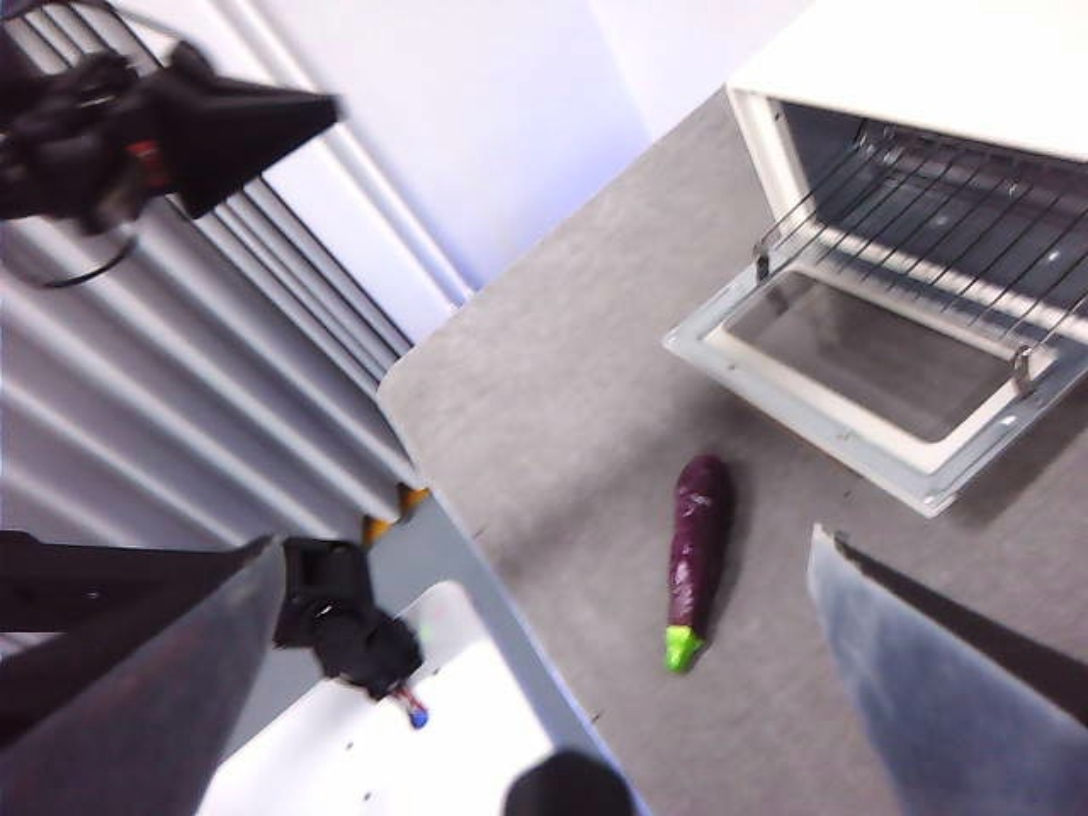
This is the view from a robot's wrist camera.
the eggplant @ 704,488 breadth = 40 mm
